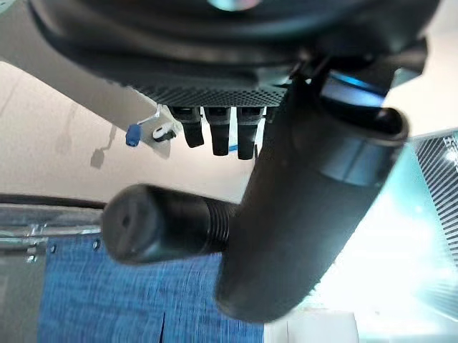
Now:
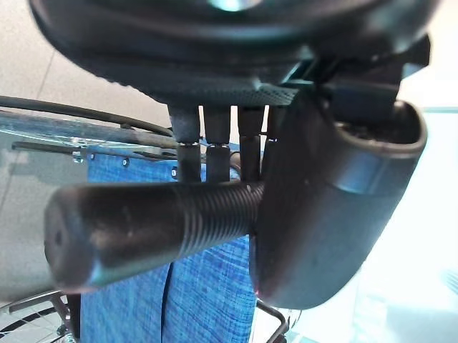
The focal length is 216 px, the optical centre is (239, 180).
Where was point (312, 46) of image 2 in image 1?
on the gripper
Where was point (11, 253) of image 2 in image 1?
out of view
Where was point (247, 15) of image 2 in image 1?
on the gripper
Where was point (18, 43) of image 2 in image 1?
out of view
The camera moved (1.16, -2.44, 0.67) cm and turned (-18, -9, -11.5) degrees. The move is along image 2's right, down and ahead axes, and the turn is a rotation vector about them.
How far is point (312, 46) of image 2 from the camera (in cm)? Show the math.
Same point in image 1: it moves with the camera, so can't triangulate
Depth by eye ~ 4.4 cm
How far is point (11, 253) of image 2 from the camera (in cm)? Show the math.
Same point in image 1: out of view, so can't triangulate
Depth by eye ~ 55.9 cm
